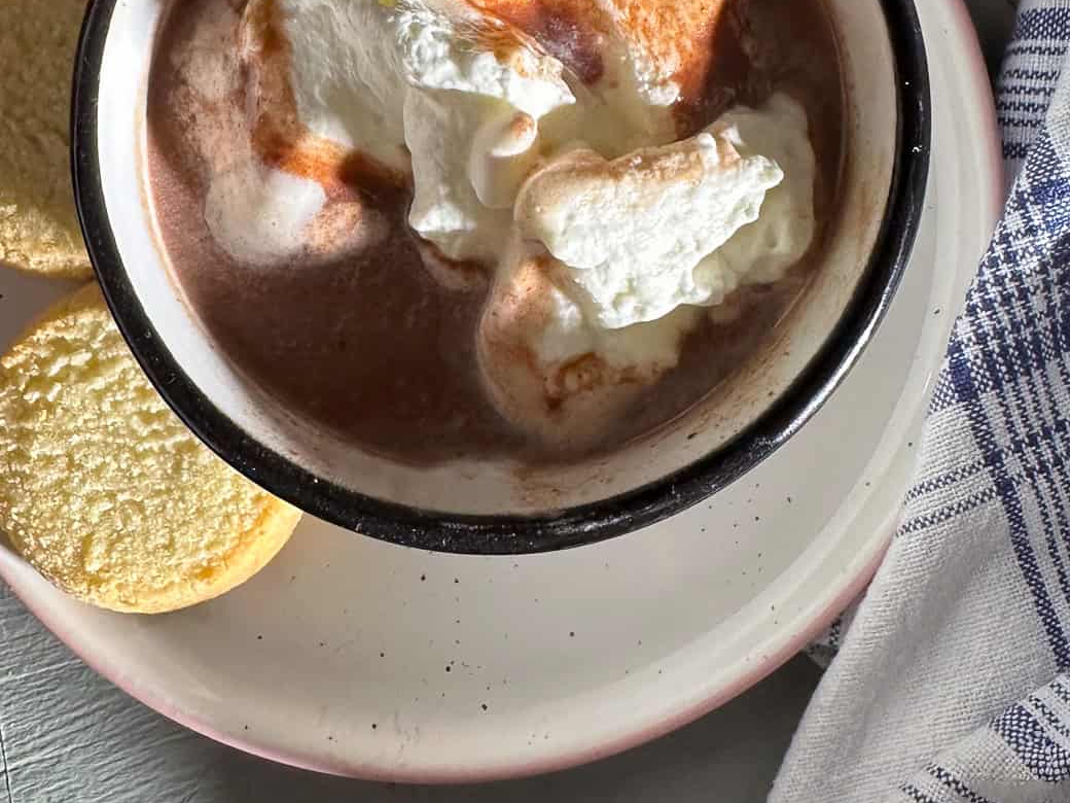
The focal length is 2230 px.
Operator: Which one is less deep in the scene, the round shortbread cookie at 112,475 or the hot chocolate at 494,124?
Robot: the hot chocolate
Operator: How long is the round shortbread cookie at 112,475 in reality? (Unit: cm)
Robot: 4.2 centimeters
